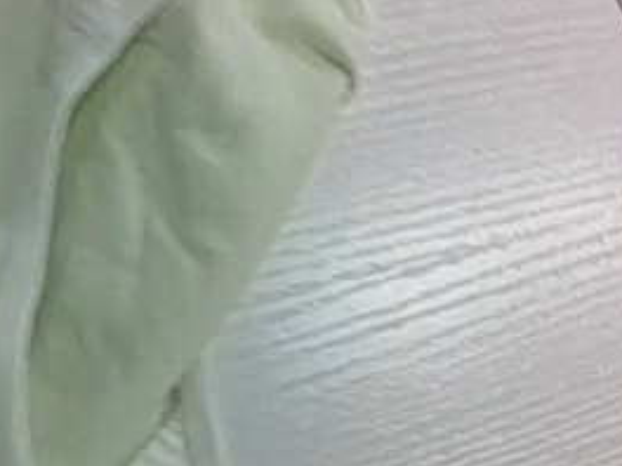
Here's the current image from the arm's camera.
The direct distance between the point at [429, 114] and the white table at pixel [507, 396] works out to 6.4 centimeters.
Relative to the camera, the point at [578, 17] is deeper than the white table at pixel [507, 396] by 2.8 centimeters.
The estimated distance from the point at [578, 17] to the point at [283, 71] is 8.5 centimeters.
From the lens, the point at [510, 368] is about 16.5 centimeters away.
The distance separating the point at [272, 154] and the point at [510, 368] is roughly 6.7 centimeters.
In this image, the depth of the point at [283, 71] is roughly 15.7 centimeters.
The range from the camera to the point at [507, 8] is 18.9 centimeters.
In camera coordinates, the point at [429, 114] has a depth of 17.8 centimeters.
